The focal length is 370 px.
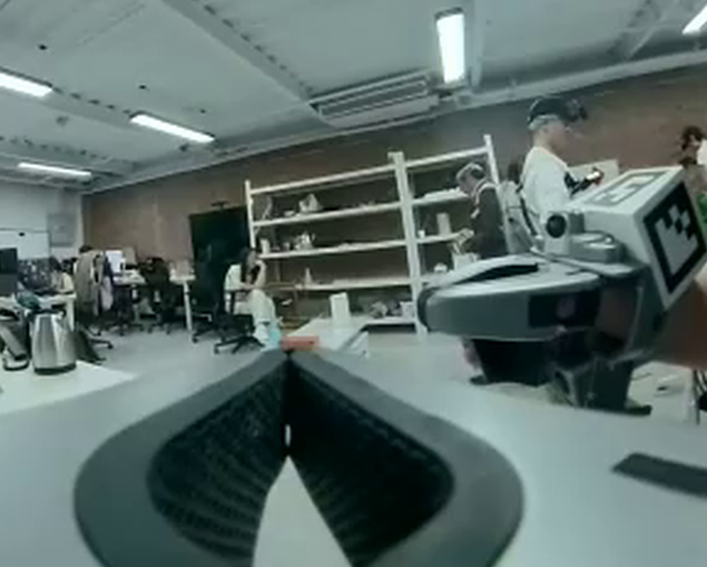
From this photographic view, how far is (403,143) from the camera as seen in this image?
14.603ft

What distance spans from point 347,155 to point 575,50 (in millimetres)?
3141

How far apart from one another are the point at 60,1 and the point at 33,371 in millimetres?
2356

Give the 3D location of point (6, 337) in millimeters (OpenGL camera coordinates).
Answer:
(-1367, -322, -1160)

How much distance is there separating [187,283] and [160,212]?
1.28 meters

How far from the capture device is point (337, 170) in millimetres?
4659

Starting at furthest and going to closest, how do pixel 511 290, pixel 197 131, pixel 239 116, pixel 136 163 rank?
1. pixel 136 163
2. pixel 239 116
3. pixel 197 131
4. pixel 511 290

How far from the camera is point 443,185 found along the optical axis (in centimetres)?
440.4

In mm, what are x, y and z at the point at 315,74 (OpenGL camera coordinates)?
(-354, 2181, -3465)

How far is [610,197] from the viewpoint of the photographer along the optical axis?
0.769ft

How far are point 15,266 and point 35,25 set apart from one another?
8.406ft

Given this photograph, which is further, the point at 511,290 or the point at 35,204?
the point at 35,204

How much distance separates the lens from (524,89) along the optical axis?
3.86 metres

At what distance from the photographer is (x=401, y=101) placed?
150.98 inches

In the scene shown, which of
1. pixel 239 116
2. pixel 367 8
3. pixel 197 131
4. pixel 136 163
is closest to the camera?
pixel 367 8

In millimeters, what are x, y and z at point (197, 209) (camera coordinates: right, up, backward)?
(-2312, 1026, -5126)

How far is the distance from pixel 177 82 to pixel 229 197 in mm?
2117

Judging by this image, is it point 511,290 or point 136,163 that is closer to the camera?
point 511,290

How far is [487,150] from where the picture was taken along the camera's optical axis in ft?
12.28

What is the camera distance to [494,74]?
12.870 ft

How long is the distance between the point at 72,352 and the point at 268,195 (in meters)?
3.98

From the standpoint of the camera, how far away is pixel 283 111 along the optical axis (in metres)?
4.38

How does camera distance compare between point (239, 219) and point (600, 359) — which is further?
point (239, 219)
